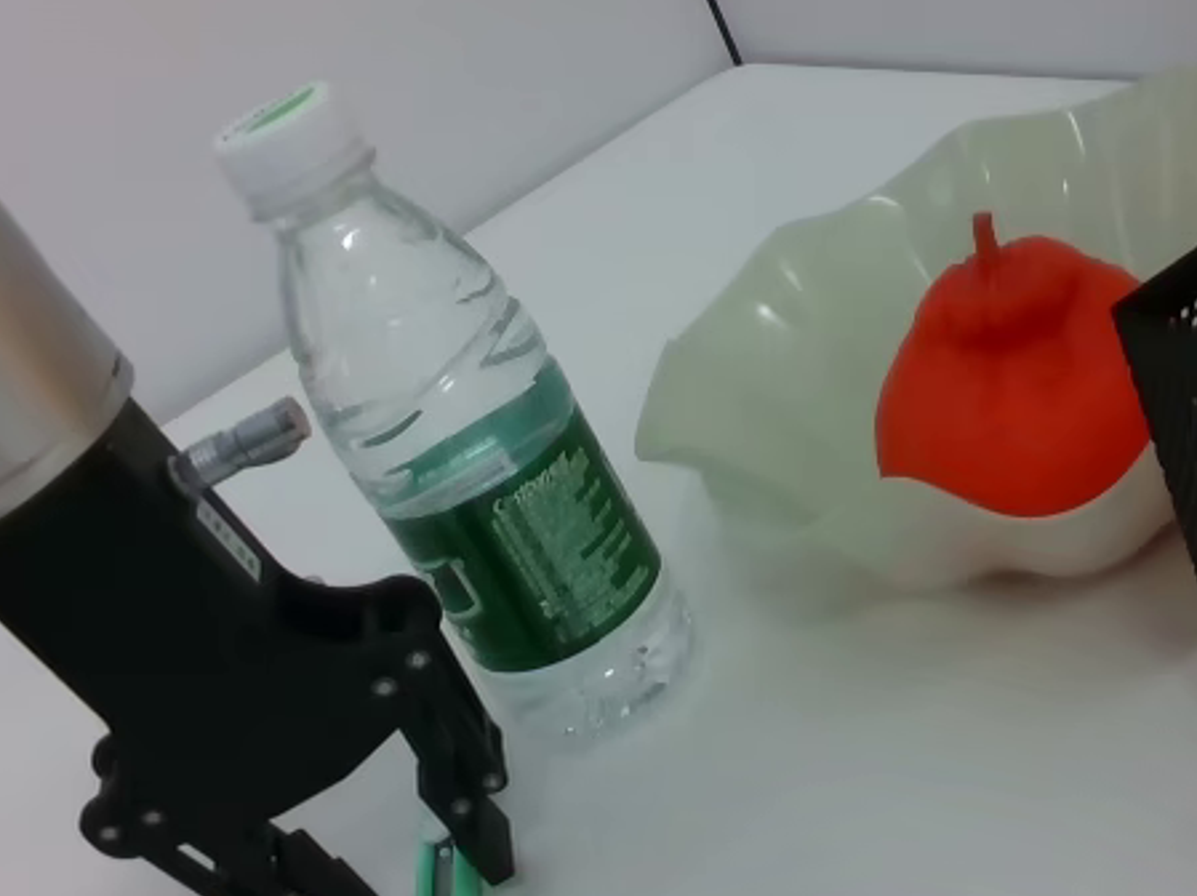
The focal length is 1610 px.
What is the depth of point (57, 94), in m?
0.76
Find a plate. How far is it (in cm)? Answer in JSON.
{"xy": [766, 417], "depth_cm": 48.4}
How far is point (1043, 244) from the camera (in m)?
0.40
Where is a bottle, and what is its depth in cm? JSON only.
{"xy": [481, 481], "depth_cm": 39.4}
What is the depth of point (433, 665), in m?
0.36
